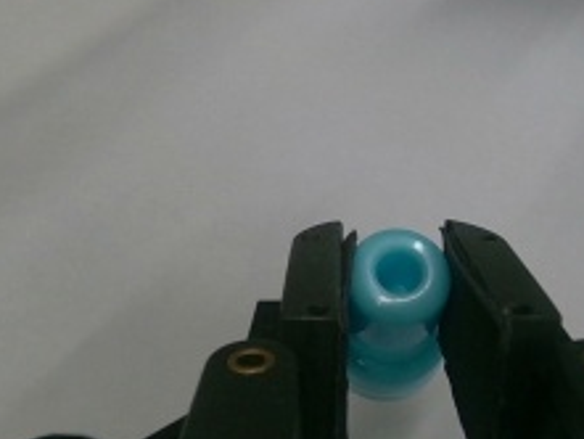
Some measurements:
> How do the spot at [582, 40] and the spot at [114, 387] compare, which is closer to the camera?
spot at [114, 387]
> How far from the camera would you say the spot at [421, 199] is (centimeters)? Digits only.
17.4
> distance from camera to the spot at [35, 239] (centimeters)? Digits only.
15.6
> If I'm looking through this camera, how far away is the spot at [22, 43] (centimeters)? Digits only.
19.5
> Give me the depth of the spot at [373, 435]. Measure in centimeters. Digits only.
13.5
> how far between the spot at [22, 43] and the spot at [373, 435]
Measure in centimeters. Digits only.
16.4
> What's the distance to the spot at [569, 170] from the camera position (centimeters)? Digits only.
18.6
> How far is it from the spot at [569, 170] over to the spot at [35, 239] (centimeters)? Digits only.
16.4
